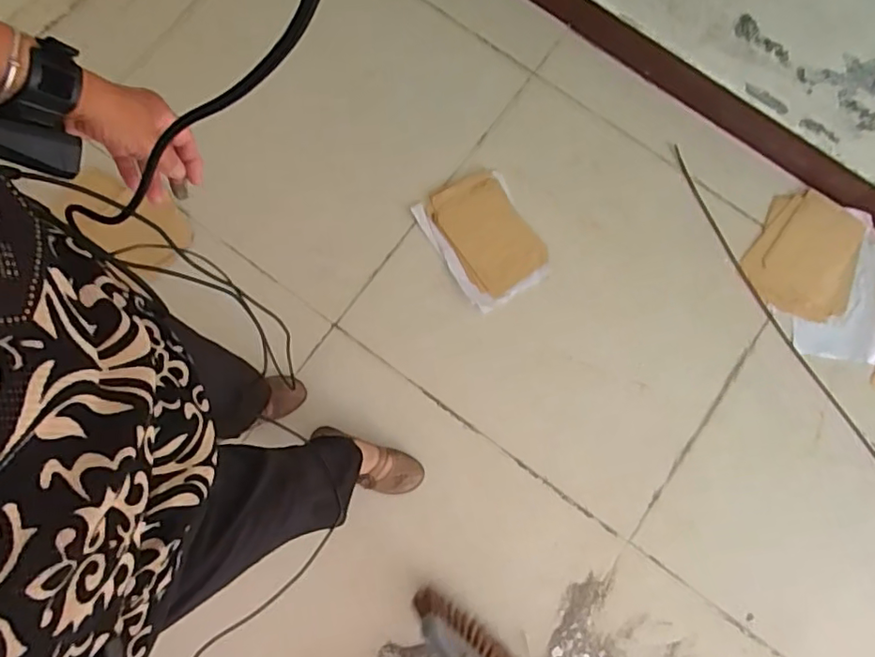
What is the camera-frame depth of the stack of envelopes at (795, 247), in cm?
137.2
